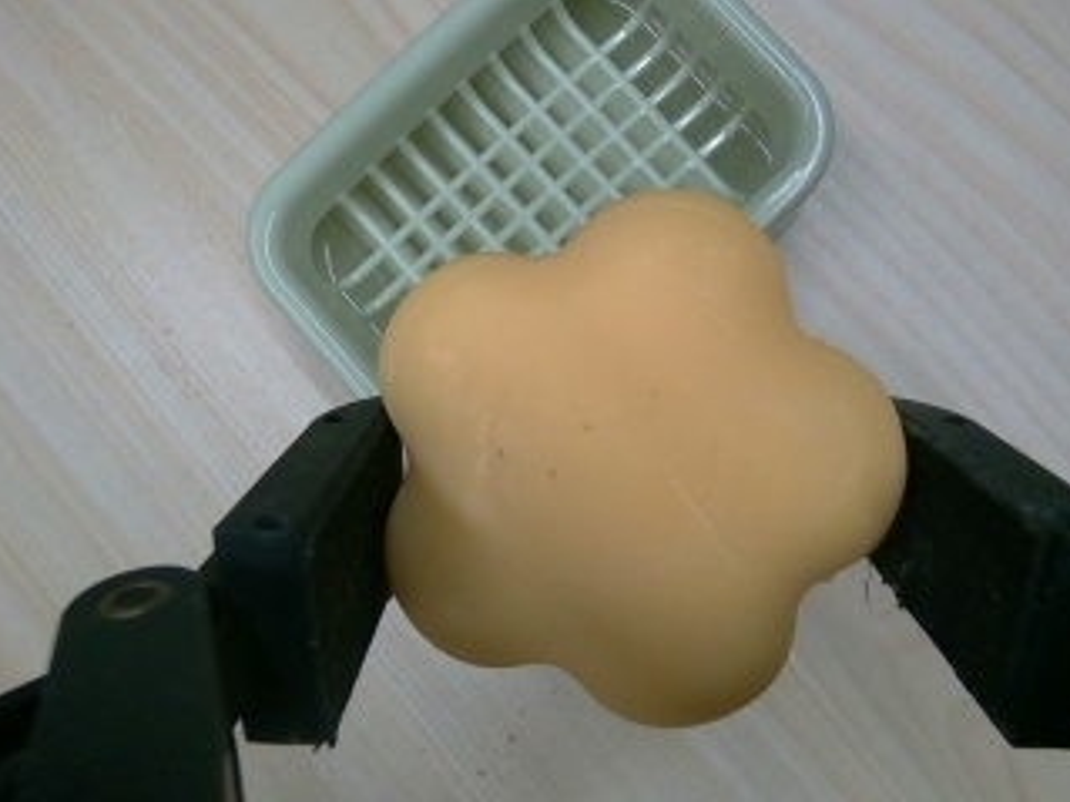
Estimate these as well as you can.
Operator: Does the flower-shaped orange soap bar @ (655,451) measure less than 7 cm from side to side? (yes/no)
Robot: yes
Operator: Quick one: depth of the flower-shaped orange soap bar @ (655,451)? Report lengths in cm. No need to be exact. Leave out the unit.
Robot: 7
